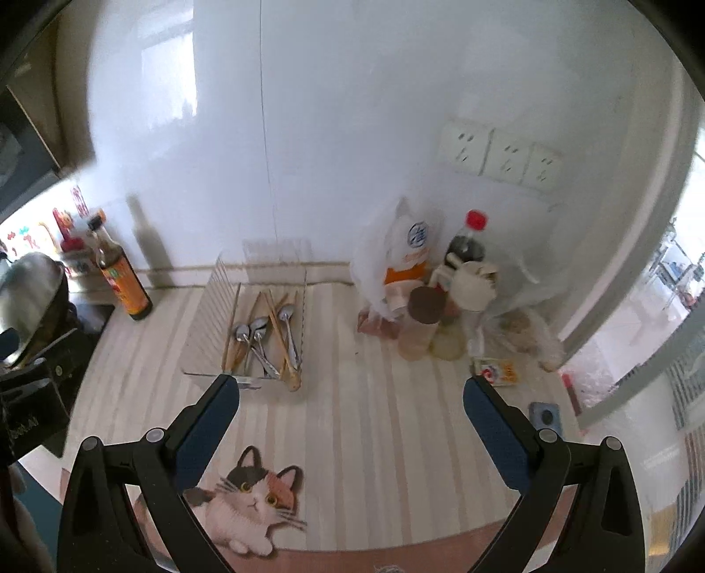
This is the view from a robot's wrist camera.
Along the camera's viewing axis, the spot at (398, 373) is 0.42 meters out.
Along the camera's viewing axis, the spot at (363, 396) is 0.39 meters out.
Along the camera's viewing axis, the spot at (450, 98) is 0.30 meters out.
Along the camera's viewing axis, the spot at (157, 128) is 0.28 meters out.
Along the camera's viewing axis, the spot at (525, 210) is 0.44 meters out.
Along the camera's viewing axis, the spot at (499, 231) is 0.48 meters out.
